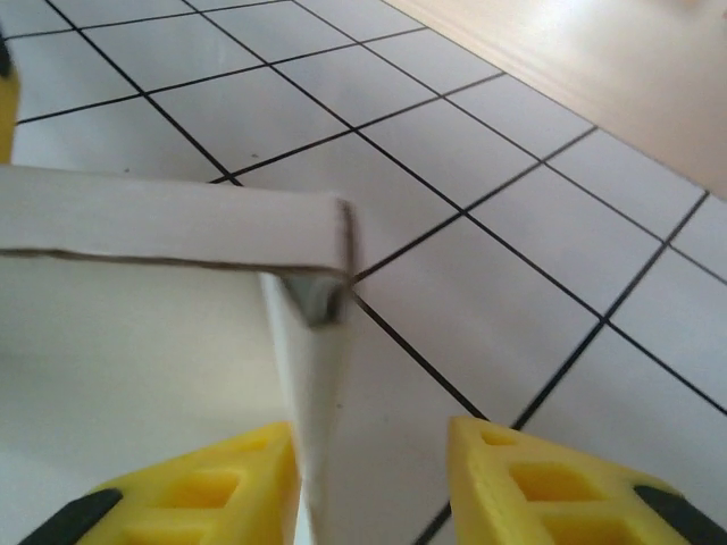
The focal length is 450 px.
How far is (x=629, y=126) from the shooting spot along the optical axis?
1.201ft

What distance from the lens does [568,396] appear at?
20.5cm

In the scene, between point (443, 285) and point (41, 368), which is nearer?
point (41, 368)

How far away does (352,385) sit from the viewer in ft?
0.622

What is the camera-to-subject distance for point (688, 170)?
0.350m

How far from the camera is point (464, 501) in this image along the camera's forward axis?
0.081 m

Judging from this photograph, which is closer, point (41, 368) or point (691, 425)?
point (41, 368)

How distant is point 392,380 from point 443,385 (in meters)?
0.023

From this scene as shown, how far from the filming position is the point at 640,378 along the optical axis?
8.63 inches

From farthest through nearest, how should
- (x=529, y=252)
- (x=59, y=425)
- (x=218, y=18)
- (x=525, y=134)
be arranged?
1. (x=218, y=18)
2. (x=525, y=134)
3. (x=529, y=252)
4. (x=59, y=425)

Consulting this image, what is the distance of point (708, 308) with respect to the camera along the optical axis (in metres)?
0.262

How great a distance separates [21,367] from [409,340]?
0.508 ft

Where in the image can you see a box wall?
[314,376]

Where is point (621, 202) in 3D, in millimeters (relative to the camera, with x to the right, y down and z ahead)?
(184, -53, 316)

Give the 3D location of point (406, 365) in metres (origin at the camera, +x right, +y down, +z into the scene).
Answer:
(0.019, 0.039, 0.201)

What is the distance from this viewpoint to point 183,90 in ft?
1.004

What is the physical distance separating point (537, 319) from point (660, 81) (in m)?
0.243

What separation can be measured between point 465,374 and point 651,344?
0.111 metres
